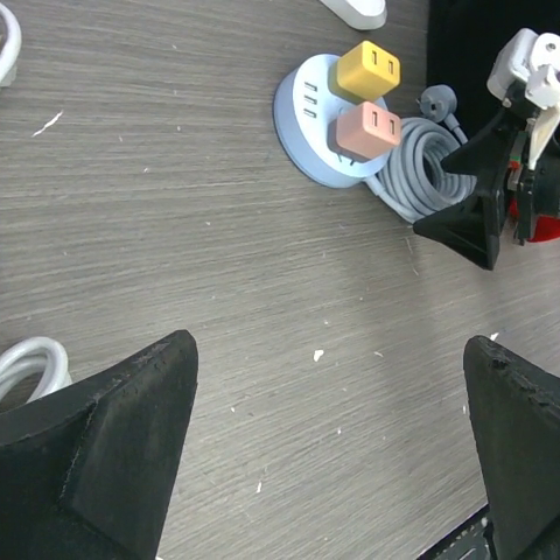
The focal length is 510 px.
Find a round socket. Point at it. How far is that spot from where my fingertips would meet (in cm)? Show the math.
Where the fingertips would meet: pixel (328, 343), depth ≈ 14.9 cm
Round socket: pixel (292, 111), depth ≈ 39.0 cm
Ahead = object depth − fingertip depth = 39.0 − 14.9 = 24.1 cm
Right of the fingertips ≈ -3.2 cm
Down from the fingertips ≈ -15.1 cm
Distance = √(ahead² + right² + down²) = √(24.1² + (-3.2)² + (-15.1)²) = 28.6 cm
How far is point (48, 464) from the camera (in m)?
0.07
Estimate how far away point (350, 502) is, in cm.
39.5
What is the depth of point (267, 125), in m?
0.41
